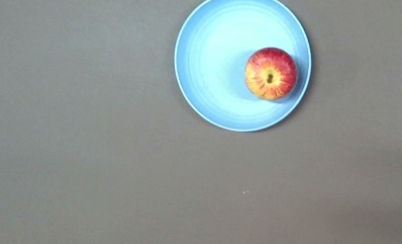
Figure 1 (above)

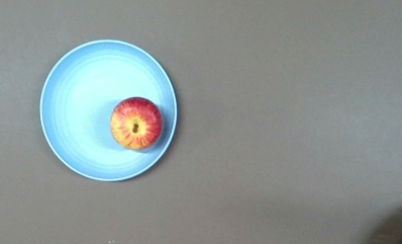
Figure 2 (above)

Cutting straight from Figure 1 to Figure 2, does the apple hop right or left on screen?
Left
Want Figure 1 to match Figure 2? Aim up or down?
Up
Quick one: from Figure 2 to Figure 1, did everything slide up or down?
Up
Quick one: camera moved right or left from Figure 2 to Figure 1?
Left
